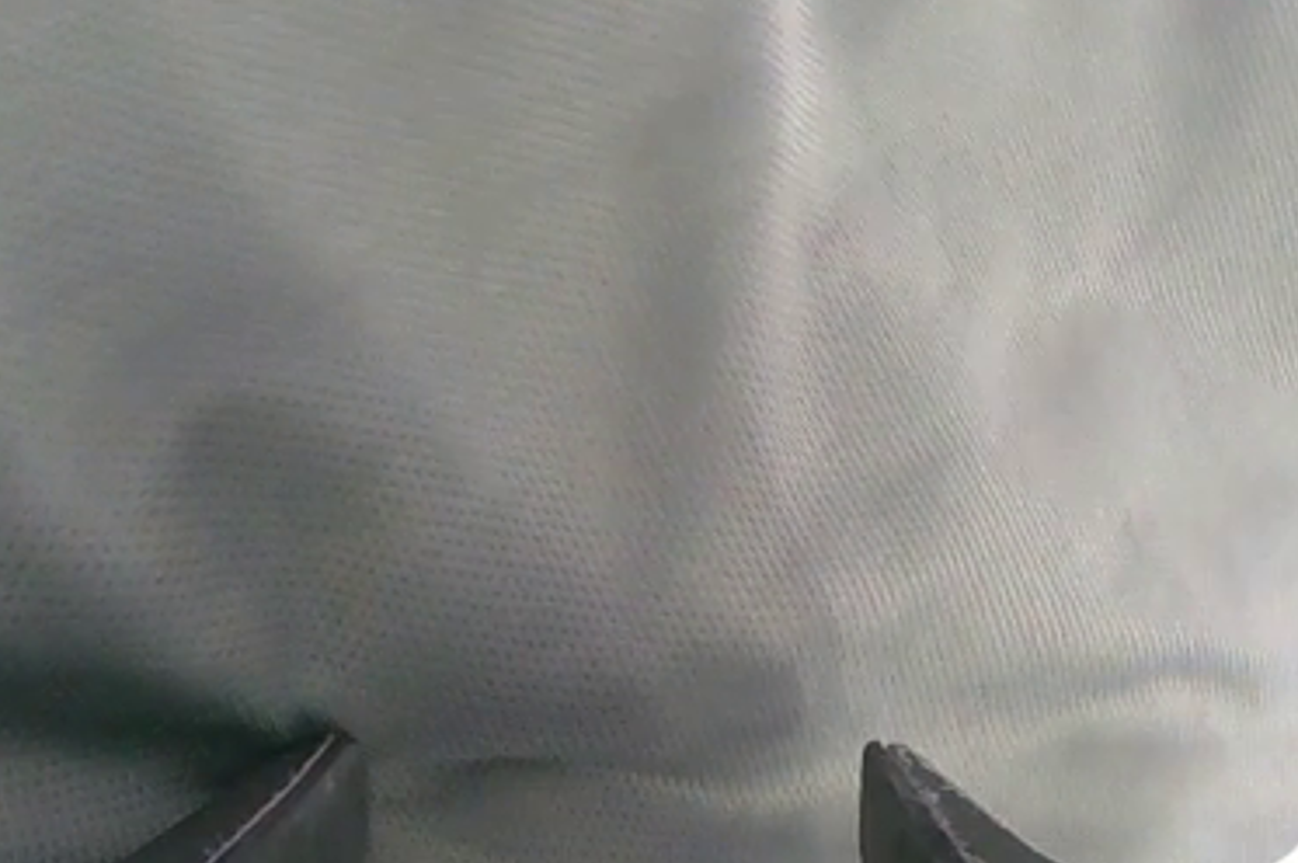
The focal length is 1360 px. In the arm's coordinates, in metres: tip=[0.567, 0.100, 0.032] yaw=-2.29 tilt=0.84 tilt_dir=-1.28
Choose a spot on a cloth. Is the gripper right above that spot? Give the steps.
Cloth: pixel (624, 259)
Where the gripper would land: (563, 746)
Error right in the image ≈ 0.009 m
Error up in the image ≈ 0.056 m
Image right, in the arm's axes = (cos(yaw), sin(yaw)) = (cos(-2.29), sin(-2.29)) = (-0.659, -0.752)
Image up, in the arm's axes = (-sin(yaw), cos(yaw)) = (0.752, -0.659)
Move = error right × image right + error up × image up = 0.009 × (-0.659, -0.752) + 0.056 × (0.752, -0.659) = (0.036, -0.044) m
New position = tip + move = (0.567, 0.100) + (0.036, -0.044) = (0.603, 0.056) m
Distance to move = √(0.036² + (-0.044)²) = 0.057 m
Lined up (within 0.02 m)? 0.057 ≥ 0.02, so no
